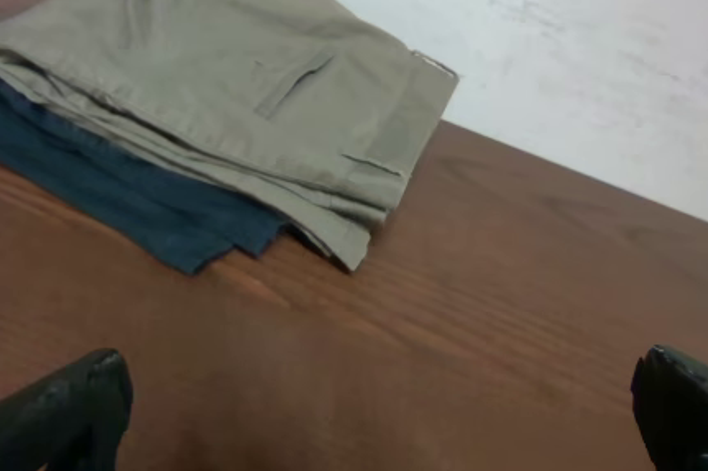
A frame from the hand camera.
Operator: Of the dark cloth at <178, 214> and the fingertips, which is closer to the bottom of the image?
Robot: The fingertips are nearer the bottom of the image than the dark cloth at <178, 214>.
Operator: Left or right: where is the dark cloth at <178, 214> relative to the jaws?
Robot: For the dark cloth at <178, 214>, it's left.
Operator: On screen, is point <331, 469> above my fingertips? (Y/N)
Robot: N.
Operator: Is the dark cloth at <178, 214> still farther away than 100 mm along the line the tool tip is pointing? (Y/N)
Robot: Y
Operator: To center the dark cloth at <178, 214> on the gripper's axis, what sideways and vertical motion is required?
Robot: You'd move 123 mm left and 82 mm down.
